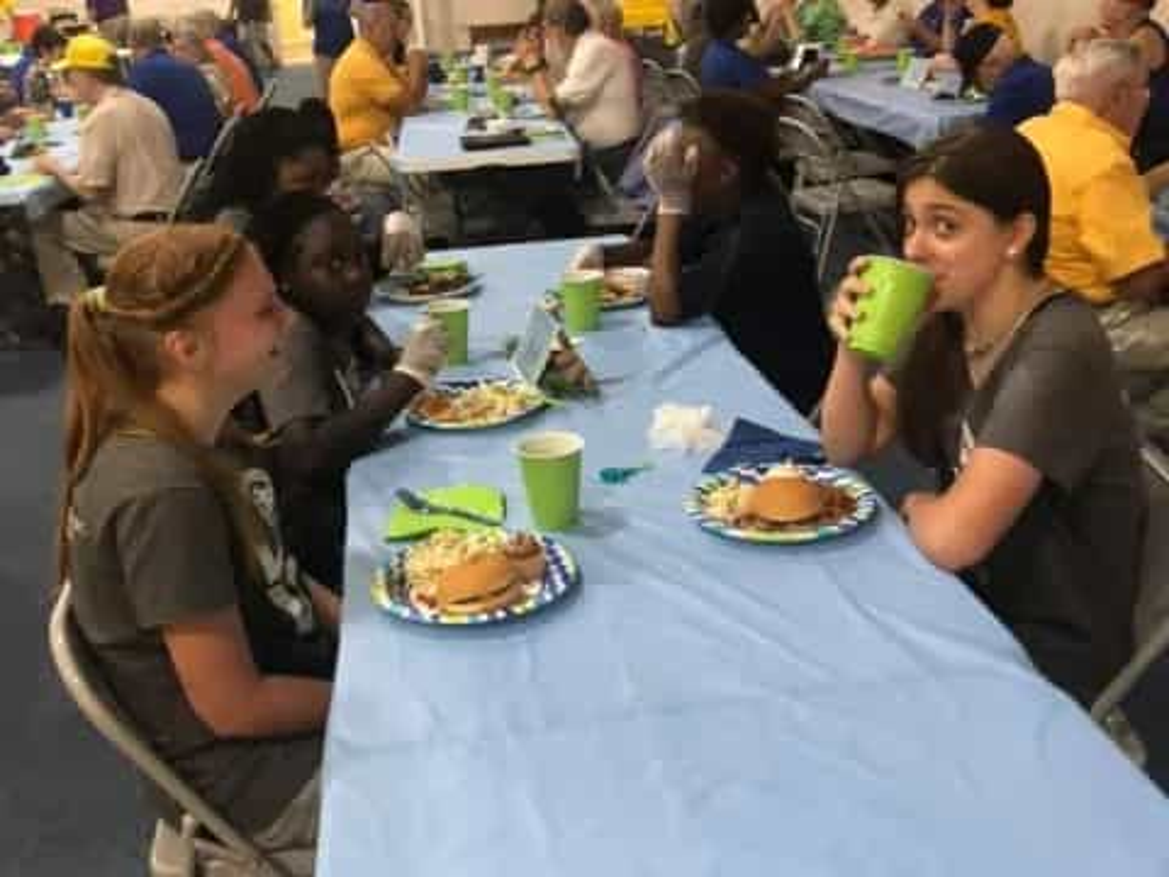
Hey, how wide's the woman drinking from cup at (999, 410) in m? Number only.

0.38

What's the camera's distance to the woman drinking from cup at (999, 410) in m? Number only.

2.39

the green plastic cup at (890, 308) vs the paper plate with food at (473, 578), which is bigger irl

paper plate with food

Find the real distance, not the image one, between the green paper napkin at (446, 498) and the hamburger bun at (478, 585). Answer in m. Number only.

0.35

